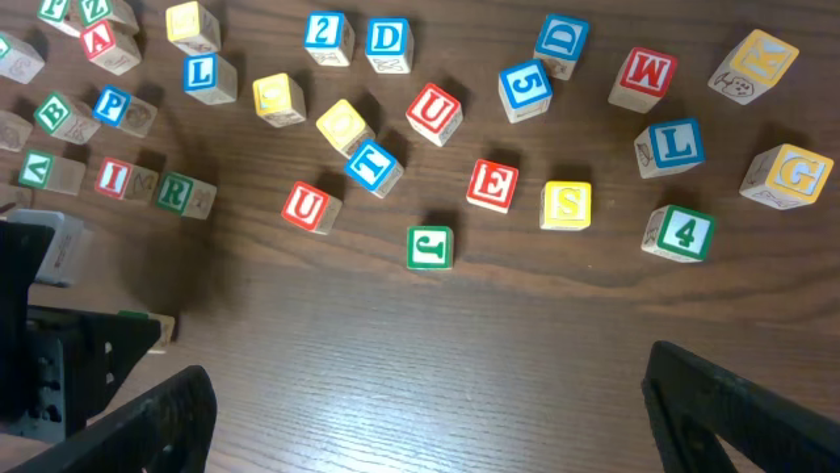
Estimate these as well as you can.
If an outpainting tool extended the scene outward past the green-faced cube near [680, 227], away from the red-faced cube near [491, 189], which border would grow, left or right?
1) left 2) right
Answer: 2
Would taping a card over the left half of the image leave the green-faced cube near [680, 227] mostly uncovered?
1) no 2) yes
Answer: 2
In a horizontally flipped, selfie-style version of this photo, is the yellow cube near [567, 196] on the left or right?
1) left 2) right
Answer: 1
